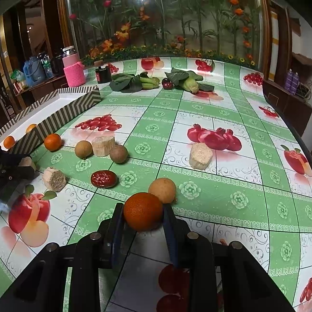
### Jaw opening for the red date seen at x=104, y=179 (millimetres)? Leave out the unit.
19

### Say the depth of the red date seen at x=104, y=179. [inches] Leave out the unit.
5.9

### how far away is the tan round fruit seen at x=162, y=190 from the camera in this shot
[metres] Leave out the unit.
0.128

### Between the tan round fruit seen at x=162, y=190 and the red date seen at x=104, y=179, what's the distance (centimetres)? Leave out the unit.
6.1

